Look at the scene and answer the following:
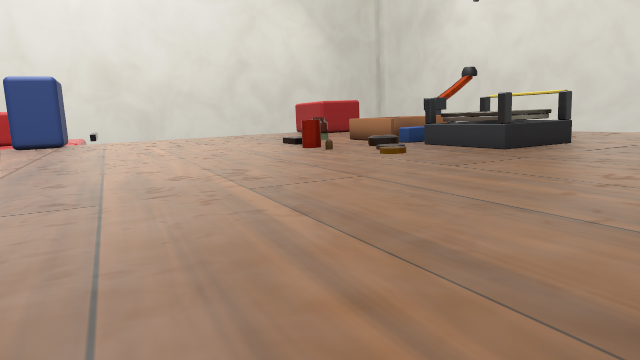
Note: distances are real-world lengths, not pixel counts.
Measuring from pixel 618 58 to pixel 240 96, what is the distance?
3.21 m

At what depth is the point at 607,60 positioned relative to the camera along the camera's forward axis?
2858 mm

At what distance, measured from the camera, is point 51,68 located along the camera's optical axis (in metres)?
3.78

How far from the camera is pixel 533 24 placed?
130.52 inches

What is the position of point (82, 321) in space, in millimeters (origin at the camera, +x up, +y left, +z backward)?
(-54, 90, -167)

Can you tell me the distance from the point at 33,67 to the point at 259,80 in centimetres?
199.1

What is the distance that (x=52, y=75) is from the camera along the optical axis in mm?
3792

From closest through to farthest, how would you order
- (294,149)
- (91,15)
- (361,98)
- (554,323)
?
(554,323), (294,149), (91,15), (361,98)

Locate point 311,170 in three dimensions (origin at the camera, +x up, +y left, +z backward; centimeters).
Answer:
(1.3, 1.2, -59.8)

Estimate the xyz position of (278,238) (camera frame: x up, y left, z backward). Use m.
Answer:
(-0.036, 0.025, -0.270)

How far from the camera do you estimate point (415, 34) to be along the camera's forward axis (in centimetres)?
455.3

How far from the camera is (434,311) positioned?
0.536 ft

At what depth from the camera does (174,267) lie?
0.23 metres

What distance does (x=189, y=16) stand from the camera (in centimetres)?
421.8

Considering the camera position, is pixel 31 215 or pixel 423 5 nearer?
pixel 31 215

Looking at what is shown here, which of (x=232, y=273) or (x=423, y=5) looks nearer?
(x=232, y=273)

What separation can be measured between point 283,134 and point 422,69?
306.1cm

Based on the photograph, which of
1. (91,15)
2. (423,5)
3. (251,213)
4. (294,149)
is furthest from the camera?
(423,5)

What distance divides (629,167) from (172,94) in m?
4.21

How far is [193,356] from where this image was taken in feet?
0.46

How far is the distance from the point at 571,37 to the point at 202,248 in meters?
3.50

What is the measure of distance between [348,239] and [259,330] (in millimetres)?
115

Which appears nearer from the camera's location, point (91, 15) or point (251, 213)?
point (251, 213)
